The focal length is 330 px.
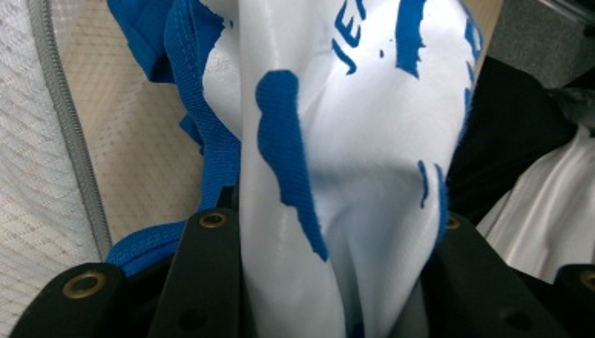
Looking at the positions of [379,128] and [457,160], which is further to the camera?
[457,160]

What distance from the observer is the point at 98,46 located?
0.191 m

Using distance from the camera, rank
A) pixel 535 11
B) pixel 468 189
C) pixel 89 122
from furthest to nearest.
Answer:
1. pixel 535 11
2. pixel 468 189
3. pixel 89 122

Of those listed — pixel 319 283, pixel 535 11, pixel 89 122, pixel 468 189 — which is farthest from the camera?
pixel 535 11

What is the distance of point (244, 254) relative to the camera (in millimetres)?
68

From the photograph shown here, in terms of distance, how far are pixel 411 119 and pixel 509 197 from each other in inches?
10.11

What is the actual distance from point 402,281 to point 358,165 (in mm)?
25

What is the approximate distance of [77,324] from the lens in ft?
0.161

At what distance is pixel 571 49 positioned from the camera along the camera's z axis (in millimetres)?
1066

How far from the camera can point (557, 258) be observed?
224 mm

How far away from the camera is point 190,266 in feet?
0.209

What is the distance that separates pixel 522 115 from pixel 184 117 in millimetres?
293

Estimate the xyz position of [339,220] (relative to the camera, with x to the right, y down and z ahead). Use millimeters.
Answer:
(9, 11, 74)

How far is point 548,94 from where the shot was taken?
0.337 meters

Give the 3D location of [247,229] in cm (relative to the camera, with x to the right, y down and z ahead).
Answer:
(-1.0, 1.2, 6.7)

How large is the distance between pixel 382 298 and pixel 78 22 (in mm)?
220

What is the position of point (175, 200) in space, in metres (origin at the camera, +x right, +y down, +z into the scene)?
(-0.069, 0.018, 0.186)

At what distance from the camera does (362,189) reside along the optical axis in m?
0.069

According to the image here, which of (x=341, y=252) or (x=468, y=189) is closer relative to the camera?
(x=341, y=252)

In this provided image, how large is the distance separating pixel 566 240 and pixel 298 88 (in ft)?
0.823

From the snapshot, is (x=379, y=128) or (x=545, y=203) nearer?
(x=379, y=128)

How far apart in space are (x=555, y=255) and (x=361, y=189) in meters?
0.231

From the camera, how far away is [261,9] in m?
0.062
